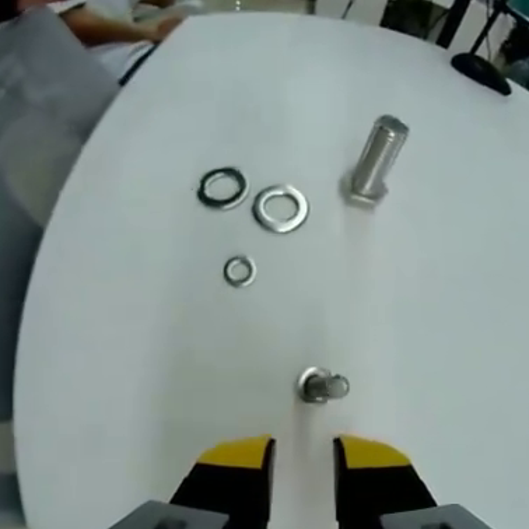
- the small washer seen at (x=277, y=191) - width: 1.4 in
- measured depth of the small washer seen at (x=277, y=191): 7.2 in
